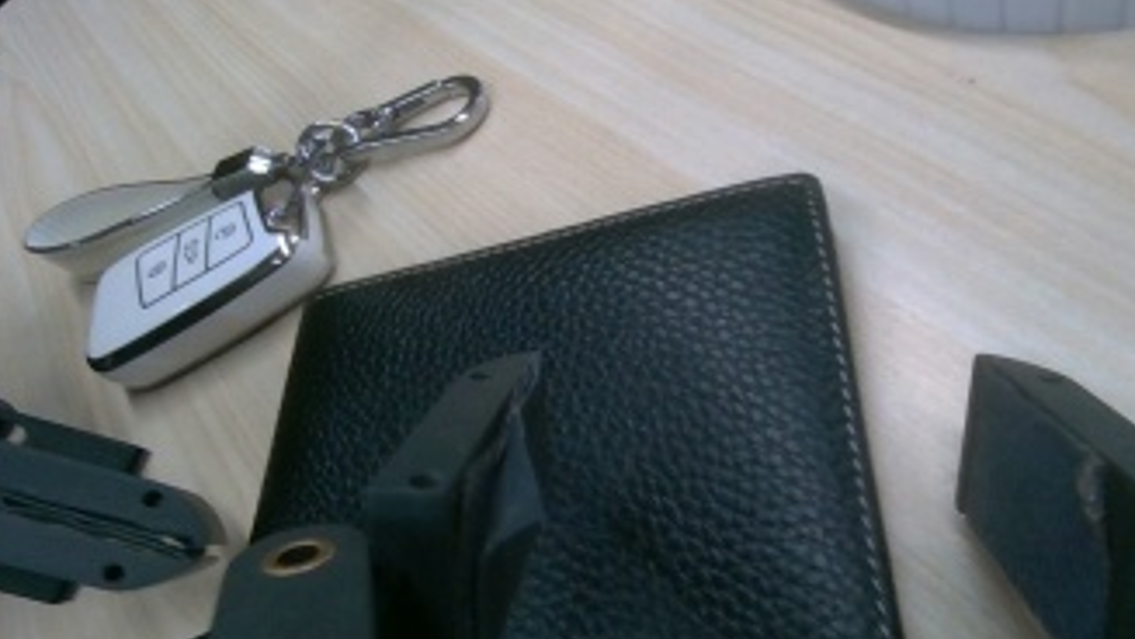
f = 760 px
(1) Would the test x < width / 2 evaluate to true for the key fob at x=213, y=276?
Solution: yes
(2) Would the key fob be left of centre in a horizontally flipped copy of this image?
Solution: no
